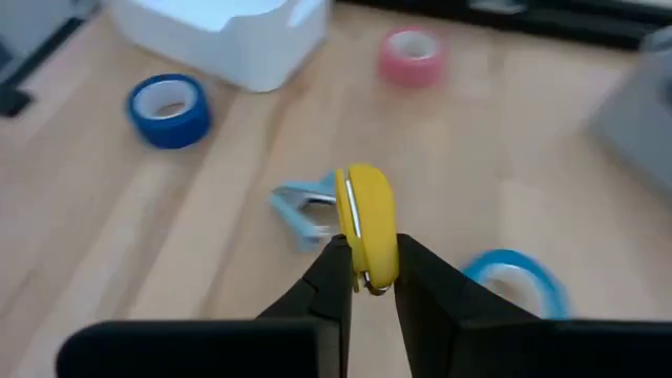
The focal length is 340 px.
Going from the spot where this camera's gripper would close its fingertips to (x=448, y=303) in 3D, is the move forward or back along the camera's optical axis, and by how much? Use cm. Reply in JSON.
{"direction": "back", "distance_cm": 4.6}

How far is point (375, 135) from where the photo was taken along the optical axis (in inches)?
11.49

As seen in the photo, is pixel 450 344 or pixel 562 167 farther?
pixel 562 167

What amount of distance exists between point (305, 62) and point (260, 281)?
22.0cm

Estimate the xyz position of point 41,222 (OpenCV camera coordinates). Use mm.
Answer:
(-205, 21, 233)

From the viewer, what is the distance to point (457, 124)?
0.305 m

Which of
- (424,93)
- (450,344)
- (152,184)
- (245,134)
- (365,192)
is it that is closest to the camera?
(450,344)

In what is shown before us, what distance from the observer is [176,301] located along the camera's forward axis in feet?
0.696

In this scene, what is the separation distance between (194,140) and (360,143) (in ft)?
0.444

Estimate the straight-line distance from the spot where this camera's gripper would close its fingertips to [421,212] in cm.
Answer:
15.6

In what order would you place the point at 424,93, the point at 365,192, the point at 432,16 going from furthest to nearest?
the point at 432,16
the point at 424,93
the point at 365,192

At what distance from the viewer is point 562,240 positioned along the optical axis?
0.250m

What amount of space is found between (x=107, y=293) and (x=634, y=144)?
411mm

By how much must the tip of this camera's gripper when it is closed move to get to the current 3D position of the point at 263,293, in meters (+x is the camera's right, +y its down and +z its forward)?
(-0.058, 0.047, 0.109)

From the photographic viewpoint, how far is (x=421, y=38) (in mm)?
326

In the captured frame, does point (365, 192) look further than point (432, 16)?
No

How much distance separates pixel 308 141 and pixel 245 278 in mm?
123

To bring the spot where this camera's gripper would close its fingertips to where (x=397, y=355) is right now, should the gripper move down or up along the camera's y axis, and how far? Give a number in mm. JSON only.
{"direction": "down", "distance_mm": 80}

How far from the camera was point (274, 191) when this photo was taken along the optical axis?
0.247 metres

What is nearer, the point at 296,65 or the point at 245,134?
the point at 245,134

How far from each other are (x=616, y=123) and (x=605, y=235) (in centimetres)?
10.1

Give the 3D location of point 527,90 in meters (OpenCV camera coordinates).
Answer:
(0.189, -0.100, 0.335)

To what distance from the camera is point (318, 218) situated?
24.8 centimetres

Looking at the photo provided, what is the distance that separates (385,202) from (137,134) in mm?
254

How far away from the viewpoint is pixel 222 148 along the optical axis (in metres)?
0.275

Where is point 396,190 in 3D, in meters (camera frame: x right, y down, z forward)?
(0.046, -0.001, 0.264)

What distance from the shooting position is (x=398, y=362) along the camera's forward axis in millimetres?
202
